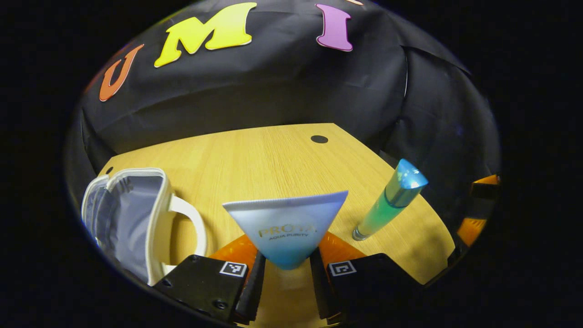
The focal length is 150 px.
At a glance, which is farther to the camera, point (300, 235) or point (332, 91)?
point (332, 91)

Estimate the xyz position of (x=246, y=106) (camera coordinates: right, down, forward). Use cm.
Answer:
(-13.6, -20.3, 39.0)

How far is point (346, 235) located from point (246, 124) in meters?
0.431

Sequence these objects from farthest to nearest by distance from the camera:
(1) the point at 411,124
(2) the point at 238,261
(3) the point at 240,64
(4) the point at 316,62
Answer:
1. (1) the point at 411,124
2. (4) the point at 316,62
3. (3) the point at 240,64
4. (2) the point at 238,261

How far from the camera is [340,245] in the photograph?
0.317 feet

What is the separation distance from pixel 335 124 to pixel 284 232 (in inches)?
20.54

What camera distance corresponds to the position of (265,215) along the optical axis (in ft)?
0.251

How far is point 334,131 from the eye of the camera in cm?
45.3

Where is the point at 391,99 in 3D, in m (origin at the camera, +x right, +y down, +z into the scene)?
(0.430, -0.325, 0.445)

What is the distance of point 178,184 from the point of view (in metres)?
0.226

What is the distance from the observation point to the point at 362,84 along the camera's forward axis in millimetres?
411

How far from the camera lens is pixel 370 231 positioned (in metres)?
0.145

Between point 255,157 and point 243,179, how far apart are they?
74 millimetres

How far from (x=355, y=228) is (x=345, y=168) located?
0.156 metres

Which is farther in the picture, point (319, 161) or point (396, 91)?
point (396, 91)

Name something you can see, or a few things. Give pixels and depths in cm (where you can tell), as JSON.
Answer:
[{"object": "wooden table", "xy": [273, 159], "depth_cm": 30.7}, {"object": "white-and-blue skin care tube", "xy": [287, 223], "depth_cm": 7.8}, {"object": "blue cap", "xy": [406, 181]}, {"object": "small white suitcase", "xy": [132, 218]}]

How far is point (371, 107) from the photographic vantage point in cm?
47.7

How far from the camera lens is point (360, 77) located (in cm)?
39.0
